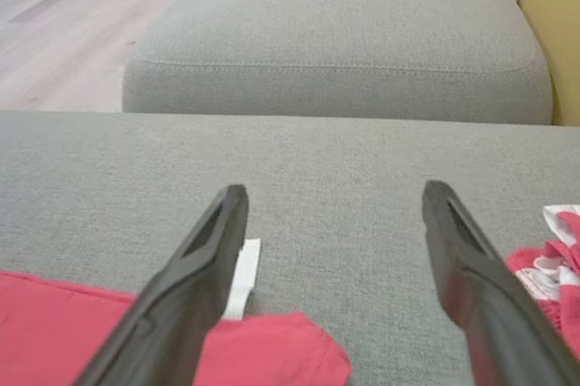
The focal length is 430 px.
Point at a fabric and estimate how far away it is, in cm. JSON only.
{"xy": [392, 37], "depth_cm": 53.2}
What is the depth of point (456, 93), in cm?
50.7
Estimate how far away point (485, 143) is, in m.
0.338
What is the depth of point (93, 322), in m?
0.205
